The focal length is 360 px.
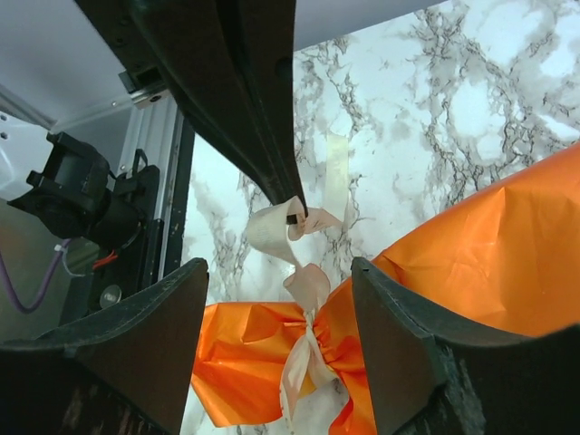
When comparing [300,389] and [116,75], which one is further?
[116,75]

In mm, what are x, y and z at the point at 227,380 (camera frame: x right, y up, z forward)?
(-49, -123, 270)

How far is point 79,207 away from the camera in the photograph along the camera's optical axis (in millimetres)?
356

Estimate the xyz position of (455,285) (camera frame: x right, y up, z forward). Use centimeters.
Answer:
(9.0, -3.6, 19.5)

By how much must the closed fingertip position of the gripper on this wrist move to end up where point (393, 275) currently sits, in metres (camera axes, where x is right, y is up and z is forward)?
(0.068, -0.014, 0.067)

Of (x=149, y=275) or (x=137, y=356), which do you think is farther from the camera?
(x=149, y=275)

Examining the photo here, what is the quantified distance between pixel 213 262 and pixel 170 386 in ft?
0.991

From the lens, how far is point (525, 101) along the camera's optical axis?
36.5 centimetres

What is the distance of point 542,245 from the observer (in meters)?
0.176

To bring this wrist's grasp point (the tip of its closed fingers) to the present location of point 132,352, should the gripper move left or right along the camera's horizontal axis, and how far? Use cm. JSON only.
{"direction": "left", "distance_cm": 3.0}

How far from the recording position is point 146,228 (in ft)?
1.472

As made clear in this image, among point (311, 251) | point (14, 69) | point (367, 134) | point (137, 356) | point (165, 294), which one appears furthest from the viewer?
point (14, 69)

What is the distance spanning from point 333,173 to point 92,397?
0.355m

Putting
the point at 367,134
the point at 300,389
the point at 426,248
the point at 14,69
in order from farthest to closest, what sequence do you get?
the point at 14,69 → the point at 367,134 → the point at 300,389 → the point at 426,248

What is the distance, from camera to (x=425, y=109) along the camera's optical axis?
1.316 feet

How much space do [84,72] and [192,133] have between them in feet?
0.787

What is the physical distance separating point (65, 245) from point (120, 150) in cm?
16.6

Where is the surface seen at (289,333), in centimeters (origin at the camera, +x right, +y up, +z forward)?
(-0.2, -8.4, 26.3)

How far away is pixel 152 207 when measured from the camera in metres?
0.466

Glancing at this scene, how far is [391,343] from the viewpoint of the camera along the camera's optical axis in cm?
8.9

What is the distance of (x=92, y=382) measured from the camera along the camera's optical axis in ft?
0.209

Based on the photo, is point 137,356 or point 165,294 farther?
point 165,294

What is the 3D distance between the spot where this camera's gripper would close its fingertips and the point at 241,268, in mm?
243

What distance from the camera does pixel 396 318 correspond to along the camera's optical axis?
0.085 meters

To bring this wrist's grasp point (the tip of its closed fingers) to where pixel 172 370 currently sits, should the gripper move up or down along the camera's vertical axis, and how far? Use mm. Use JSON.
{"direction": "down", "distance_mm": 25}

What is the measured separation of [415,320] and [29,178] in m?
0.363

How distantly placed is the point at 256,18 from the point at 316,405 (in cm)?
29.1
